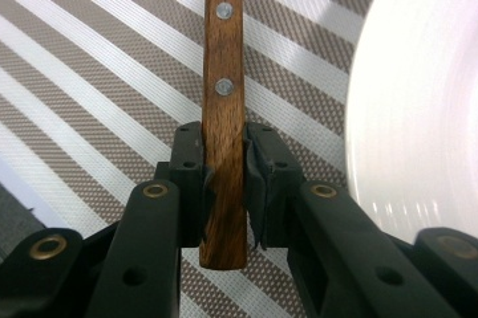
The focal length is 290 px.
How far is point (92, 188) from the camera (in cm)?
13.8
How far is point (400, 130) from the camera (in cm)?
8.3
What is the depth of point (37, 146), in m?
0.15
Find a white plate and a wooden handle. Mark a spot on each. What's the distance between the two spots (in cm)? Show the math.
White plate: at (416, 119), depth ≈ 8.4 cm
Wooden handle: at (225, 248), depth ≈ 9.4 cm
Gap across the image ≈ 6.9 cm
Depth gap = 9.4 - 8.4 = 1.0 cm
Total distance = sqrt(gap across the image^2 + depth gap^2) = sqrt(6.9^2 + 1.0^2) = 7.0 cm
